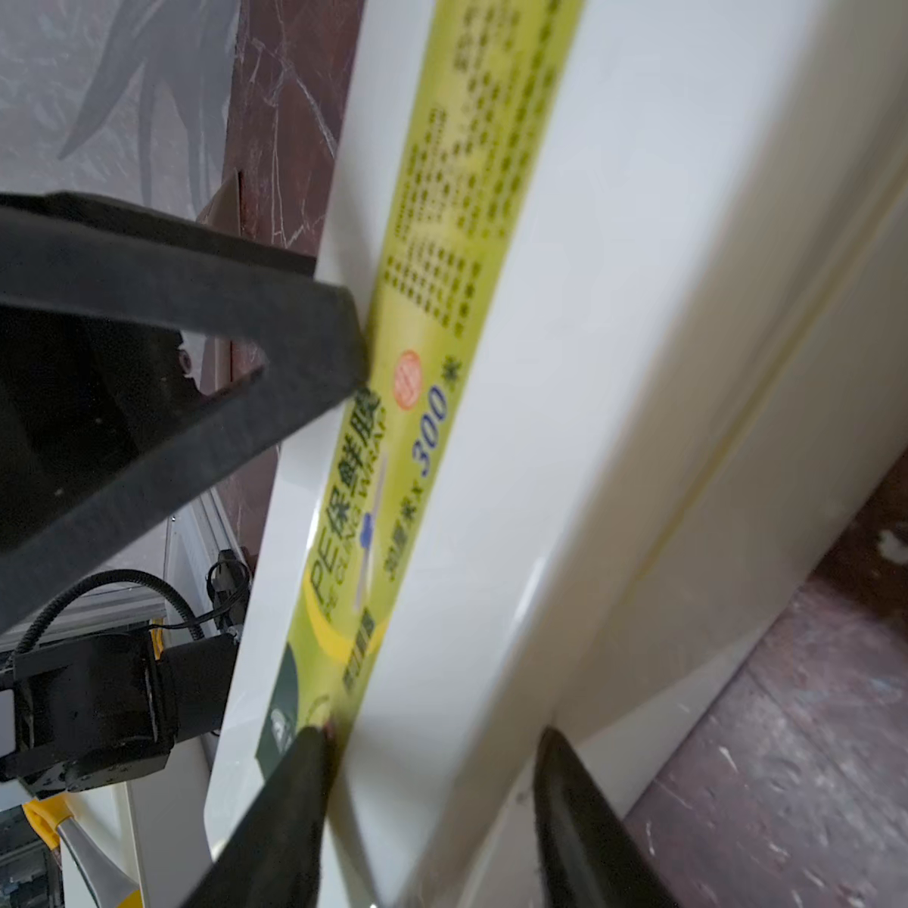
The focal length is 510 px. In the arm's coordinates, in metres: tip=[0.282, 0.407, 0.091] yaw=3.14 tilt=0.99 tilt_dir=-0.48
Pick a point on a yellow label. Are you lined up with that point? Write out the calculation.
Yellow label: pixel (495, 45)
Spot straight below the gripper: (428, 747)
Error right in the picture ≈ 0.026 m
Error up in the picture ≈ 0.098 m
Picture right, in the arm's axes = (cos(yaw), sin(yaw)) = (cos(3.14), sin(3.14)) = (-1.000, 0.002)
Picture up, in the arm's axes = (-sin(yaw), cos(yaw)) = (-0.002, -1.000)
Move = error right × picture right + error up × picture up = 0.026 × (-1.000, 0.002) + 0.098 × (-0.002, -1.000) = (-0.026, -0.098) m
Goal = tip + move = (0.282, 0.407) + (-0.026, -0.098) = (0.256, 0.309) m
Length of the move = √((-0.026)² + (-0.098)²) = 0.101 m
Lined up (within 0.02 m)? 0.101 ≥ 0.02, so no
